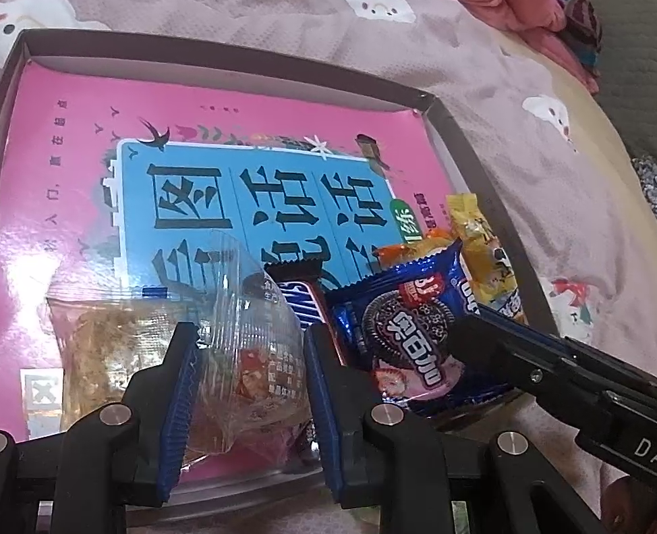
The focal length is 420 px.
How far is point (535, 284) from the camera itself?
255 mm

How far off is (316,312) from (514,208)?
24.5 cm

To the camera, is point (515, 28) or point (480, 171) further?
point (515, 28)

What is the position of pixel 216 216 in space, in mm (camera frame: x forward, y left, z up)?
(192, 53, 24)

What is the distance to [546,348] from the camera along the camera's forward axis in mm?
143

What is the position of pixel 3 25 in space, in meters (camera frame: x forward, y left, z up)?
(0.166, 0.197, 0.149)

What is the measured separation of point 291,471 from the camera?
0.139 meters

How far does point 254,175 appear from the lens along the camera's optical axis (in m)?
0.215

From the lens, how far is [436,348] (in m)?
0.164

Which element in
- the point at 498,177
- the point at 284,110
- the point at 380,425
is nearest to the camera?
the point at 380,425

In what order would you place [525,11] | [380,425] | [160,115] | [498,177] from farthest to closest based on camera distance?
1. [525,11]
2. [498,177]
3. [160,115]
4. [380,425]

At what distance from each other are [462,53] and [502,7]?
65.1cm

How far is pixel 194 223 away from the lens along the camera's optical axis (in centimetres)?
18.4

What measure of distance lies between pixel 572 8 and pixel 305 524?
153.4cm

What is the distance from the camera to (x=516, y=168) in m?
0.349

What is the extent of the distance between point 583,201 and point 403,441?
46.8cm

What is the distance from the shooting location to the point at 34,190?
0.146 m

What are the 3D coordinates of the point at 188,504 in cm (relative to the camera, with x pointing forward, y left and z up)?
(10.9, 4.0, -7.5)

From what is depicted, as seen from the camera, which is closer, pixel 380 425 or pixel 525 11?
pixel 380 425

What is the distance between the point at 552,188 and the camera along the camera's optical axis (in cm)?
38.6

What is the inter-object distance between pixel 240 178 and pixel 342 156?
0.078 m

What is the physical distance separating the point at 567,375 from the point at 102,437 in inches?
5.52

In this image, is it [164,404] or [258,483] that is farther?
[258,483]
